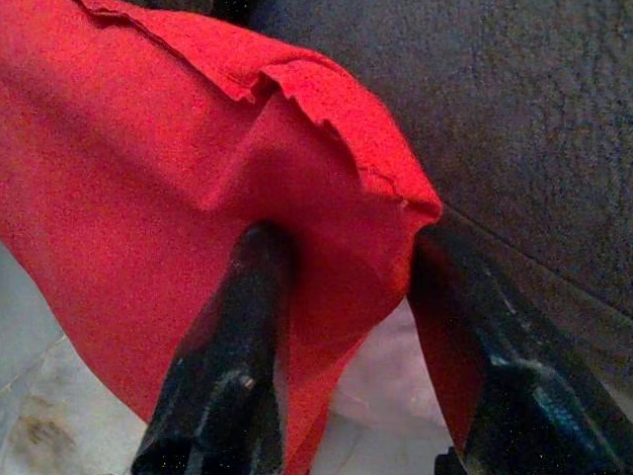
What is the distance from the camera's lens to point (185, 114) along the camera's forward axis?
0.329 ft

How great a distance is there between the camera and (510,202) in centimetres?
12.4

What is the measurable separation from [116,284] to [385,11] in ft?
0.405

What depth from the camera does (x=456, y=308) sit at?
69mm

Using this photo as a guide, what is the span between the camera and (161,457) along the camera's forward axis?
5.5 cm

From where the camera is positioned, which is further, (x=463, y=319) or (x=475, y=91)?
(x=475, y=91)

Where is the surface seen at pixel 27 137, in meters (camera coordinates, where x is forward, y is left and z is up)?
(0.145, 0.104, 0.036)

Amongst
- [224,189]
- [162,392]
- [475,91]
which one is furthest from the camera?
[475,91]

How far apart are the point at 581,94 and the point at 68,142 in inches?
5.86

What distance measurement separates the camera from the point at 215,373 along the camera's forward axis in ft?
0.192

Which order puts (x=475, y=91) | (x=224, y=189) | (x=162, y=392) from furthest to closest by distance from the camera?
(x=475, y=91) > (x=224, y=189) > (x=162, y=392)

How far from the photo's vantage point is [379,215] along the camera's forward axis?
2.88 inches

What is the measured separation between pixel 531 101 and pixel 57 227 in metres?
0.164

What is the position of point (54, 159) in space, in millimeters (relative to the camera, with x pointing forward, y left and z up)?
(138, 90, 27)

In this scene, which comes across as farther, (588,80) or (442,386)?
(588,80)

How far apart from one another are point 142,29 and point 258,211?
0.065 m

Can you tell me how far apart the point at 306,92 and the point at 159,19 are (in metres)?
0.066

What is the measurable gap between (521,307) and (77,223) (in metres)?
0.139

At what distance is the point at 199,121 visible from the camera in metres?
0.098

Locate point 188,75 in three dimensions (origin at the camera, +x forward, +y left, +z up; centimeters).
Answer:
(10.0, 3.1, 4.0)

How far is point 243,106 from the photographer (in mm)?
88

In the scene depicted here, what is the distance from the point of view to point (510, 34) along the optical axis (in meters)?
0.108
